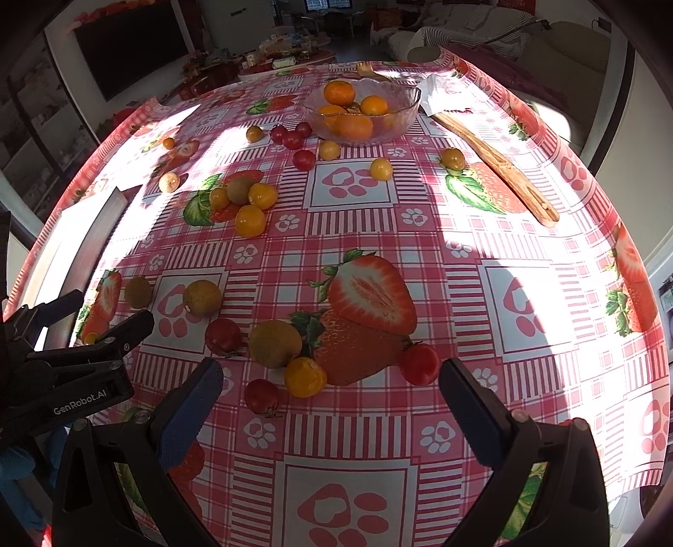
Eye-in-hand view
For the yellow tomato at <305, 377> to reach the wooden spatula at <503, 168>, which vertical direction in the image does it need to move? Up
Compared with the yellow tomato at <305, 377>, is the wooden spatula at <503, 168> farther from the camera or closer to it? Farther
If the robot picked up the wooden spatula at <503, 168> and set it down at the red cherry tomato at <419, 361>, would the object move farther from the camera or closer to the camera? Closer
